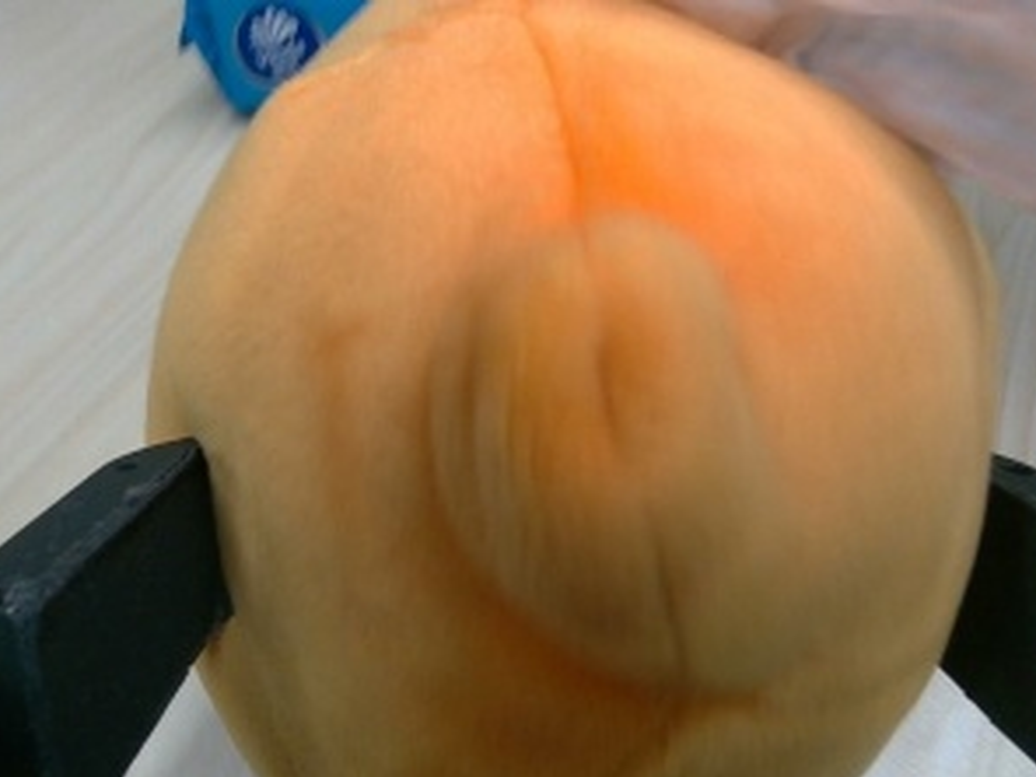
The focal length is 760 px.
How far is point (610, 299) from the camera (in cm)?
6.2
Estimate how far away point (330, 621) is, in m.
0.076
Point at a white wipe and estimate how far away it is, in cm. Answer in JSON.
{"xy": [953, 89], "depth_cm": 7.3}
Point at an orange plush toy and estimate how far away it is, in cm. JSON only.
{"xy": [568, 435], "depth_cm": 6.3}
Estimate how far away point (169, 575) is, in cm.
7.5
